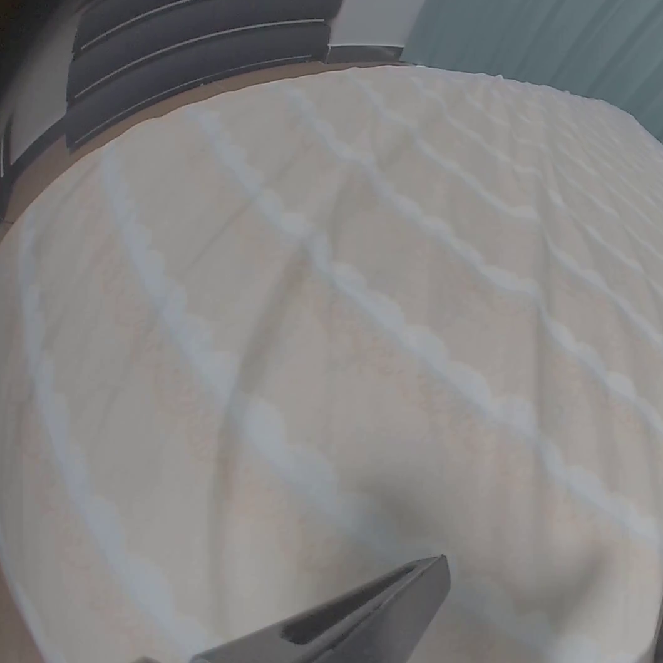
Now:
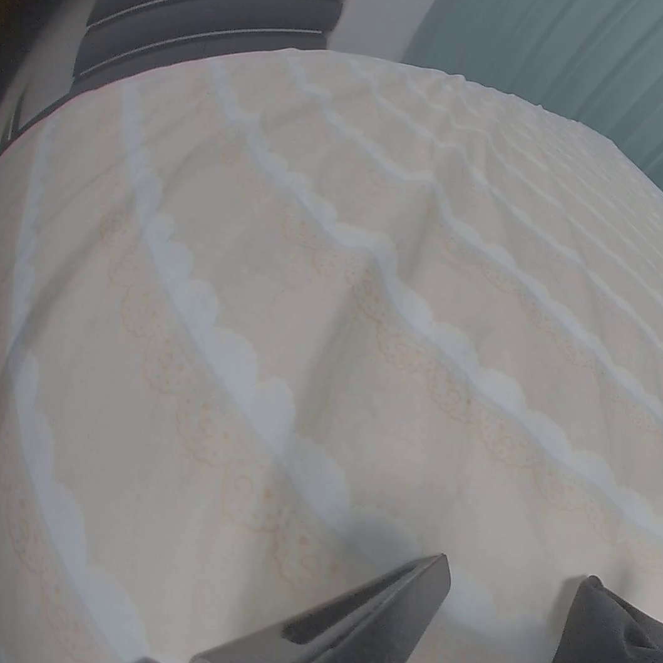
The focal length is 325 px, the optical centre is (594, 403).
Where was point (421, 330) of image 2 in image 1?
[569, 351]
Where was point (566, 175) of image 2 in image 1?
[612, 176]
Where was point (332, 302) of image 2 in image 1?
[515, 337]
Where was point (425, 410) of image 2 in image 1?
[586, 405]
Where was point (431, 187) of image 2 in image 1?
[532, 221]
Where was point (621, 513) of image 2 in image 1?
out of view
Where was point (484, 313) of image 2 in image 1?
[599, 331]
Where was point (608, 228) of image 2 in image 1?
[654, 229]
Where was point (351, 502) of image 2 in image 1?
[564, 464]
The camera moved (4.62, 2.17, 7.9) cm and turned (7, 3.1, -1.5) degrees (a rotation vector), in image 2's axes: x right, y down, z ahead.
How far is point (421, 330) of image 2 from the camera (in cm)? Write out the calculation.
Match in image 1: (569, 351)
Lens distortion: too large to triangulate
Depth ≈ 12.4 cm
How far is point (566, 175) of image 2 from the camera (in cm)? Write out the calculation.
Match in image 1: (612, 176)
Lens distortion: too large to triangulate
Depth ≈ 36.7 cm
